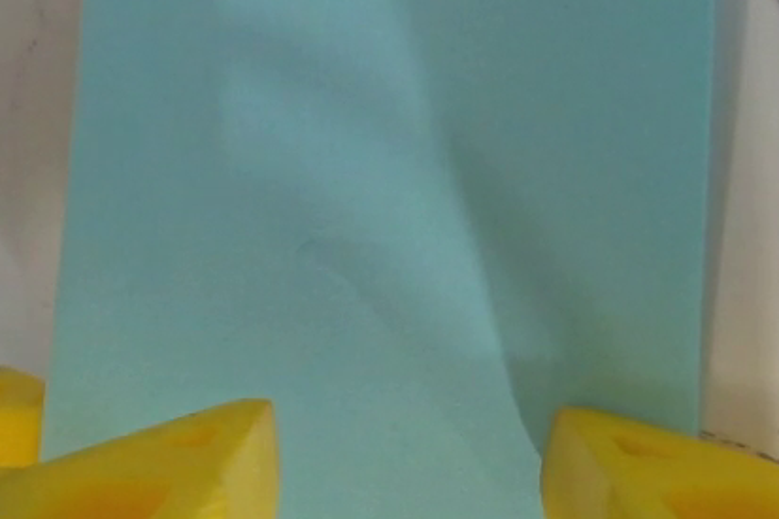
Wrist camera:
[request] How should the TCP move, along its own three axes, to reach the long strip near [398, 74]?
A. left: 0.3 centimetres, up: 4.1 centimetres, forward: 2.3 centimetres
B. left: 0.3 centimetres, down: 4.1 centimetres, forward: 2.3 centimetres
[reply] A. left: 0.3 centimetres, up: 4.1 centimetres, forward: 2.3 centimetres
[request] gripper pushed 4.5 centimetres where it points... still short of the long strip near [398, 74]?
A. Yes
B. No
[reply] B. No
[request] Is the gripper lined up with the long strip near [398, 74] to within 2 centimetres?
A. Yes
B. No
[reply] B. No
